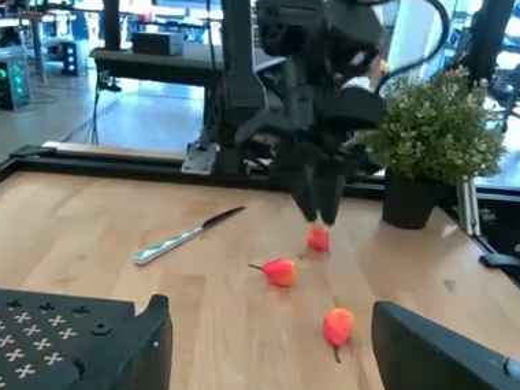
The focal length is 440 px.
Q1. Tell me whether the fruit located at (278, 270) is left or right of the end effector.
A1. right

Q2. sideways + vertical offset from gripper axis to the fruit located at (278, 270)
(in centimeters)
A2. right: 4.2 cm; down: 14.1 cm

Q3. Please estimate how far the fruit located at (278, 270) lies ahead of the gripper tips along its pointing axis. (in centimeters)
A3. 34.9 cm

